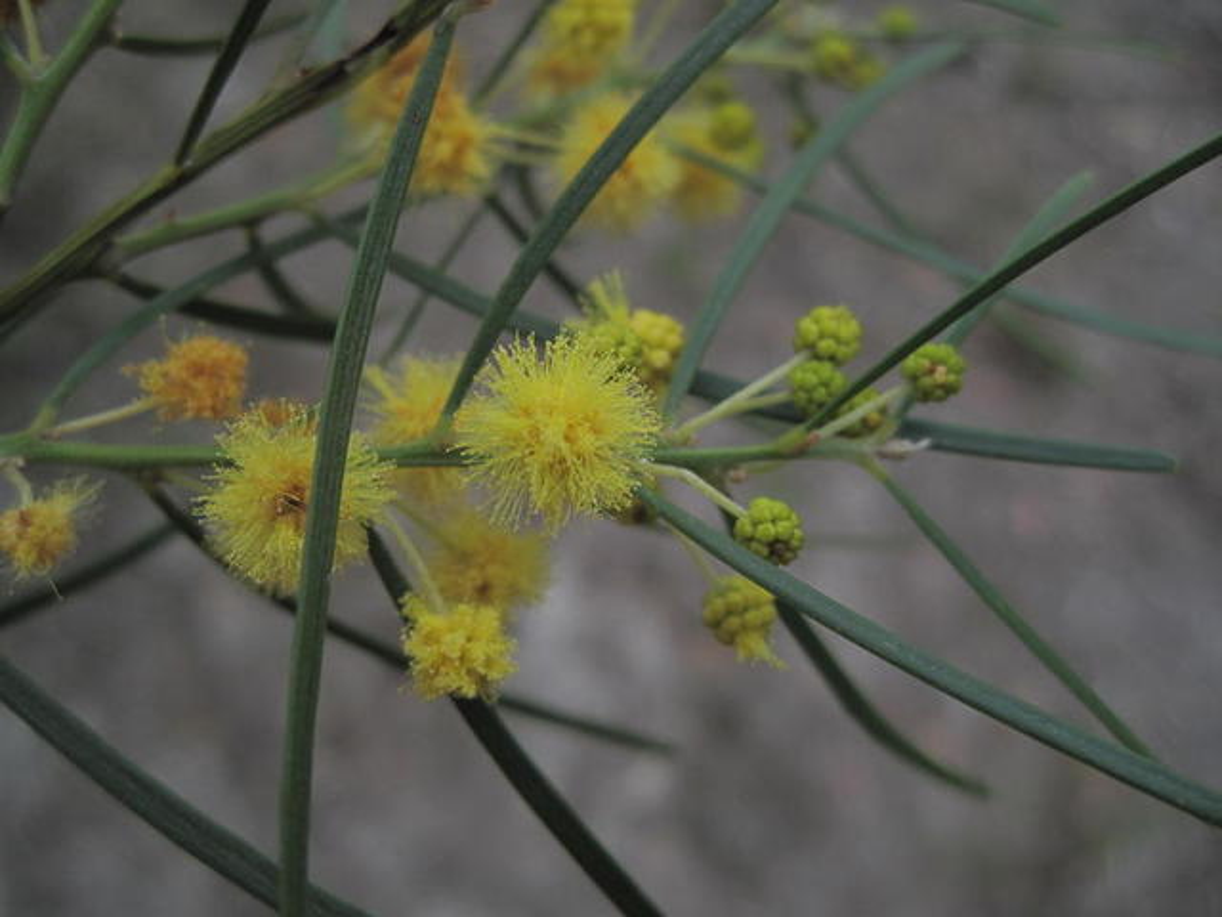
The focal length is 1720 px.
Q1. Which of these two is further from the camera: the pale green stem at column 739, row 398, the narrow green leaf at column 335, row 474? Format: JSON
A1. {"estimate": "pale green stem"}

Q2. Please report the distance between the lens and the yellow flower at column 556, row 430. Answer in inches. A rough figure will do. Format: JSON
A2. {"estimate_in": 4}

